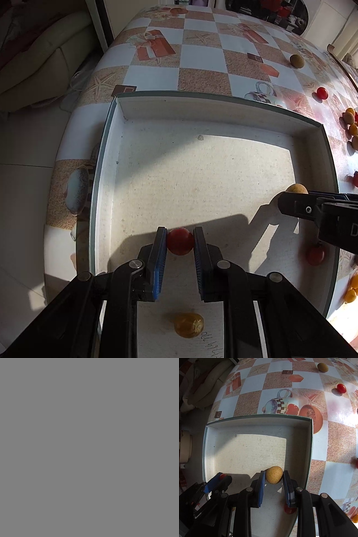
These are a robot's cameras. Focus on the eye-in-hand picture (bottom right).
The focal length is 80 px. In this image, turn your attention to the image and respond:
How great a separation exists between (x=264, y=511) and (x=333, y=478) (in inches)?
5.53

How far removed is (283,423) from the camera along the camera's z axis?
0.397ft

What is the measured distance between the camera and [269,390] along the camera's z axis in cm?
14.8

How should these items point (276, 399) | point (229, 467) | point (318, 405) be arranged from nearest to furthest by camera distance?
1. point (318, 405)
2. point (276, 399)
3. point (229, 467)

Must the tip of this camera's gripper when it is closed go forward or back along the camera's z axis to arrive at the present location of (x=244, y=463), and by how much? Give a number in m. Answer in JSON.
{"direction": "forward", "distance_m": 0.022}

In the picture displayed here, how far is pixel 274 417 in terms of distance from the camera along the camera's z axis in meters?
0.107

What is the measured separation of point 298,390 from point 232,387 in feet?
0.598

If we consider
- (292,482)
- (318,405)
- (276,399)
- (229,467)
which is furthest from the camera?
(229,467)

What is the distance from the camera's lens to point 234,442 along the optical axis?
159mm

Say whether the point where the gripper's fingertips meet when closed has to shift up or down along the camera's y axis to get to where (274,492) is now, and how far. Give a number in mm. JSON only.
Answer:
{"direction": "down", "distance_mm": 32}

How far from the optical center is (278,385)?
0.142 m

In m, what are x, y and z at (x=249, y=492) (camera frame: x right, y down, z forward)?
(-0.019, 0.043, 0.071)

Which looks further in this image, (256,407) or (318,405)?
(256,407)

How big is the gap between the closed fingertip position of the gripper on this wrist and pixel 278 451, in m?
0.038

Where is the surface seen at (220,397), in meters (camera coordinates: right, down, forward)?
(-0.149, -0.151, 0.194)

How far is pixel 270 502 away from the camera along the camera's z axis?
128 mm

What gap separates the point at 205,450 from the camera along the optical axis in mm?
157

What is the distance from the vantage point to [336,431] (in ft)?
0.337

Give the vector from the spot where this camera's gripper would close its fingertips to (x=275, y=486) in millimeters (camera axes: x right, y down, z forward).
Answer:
(2, 20, 1)

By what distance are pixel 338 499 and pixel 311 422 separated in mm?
144

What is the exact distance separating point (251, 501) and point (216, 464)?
0.514ft

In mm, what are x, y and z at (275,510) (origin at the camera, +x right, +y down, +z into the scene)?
(11, 117, 124)

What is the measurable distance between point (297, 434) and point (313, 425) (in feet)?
0.101

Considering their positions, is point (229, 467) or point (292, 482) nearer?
point (292, 482)

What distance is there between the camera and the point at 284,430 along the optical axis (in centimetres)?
13.0

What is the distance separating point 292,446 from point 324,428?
6.3 cm
